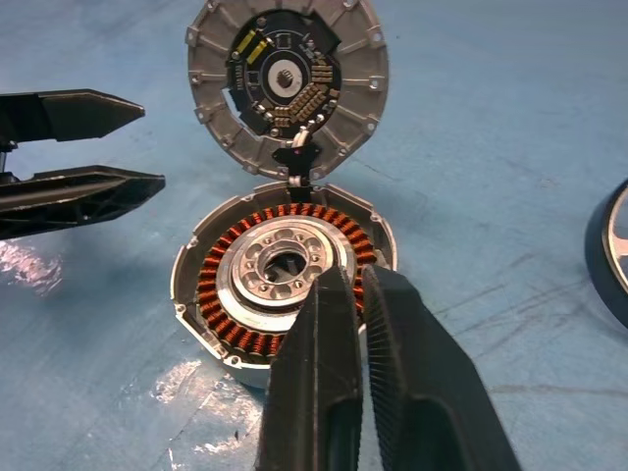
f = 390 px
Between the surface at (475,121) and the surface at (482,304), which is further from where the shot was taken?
The surface at (475,121)
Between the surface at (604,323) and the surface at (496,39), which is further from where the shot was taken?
The surface at (496,39)
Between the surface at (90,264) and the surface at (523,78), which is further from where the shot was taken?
The surface at (523,78)
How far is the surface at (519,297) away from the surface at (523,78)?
Approximately 18.9 cm
